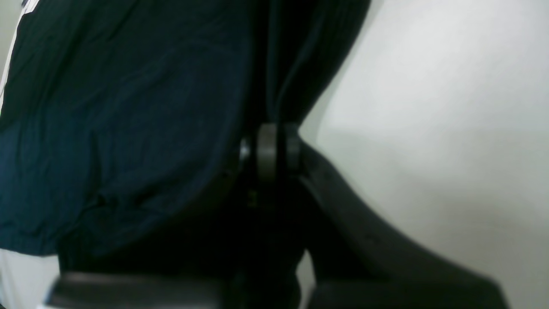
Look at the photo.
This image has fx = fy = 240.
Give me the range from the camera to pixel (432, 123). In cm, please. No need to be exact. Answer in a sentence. Pixel (432, 123) lies at roughly 10 centimeters from the camera.
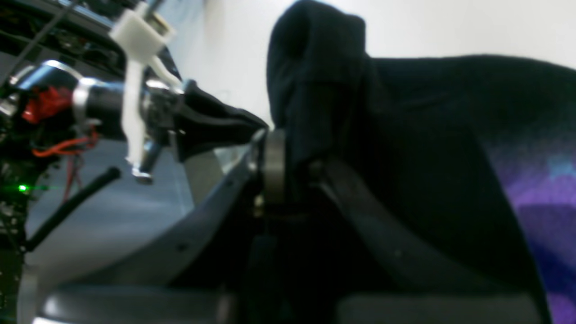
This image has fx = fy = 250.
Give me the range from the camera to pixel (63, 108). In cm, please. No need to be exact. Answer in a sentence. Pixel (63, 108) lies at roughly 21 centimeters from the camera.
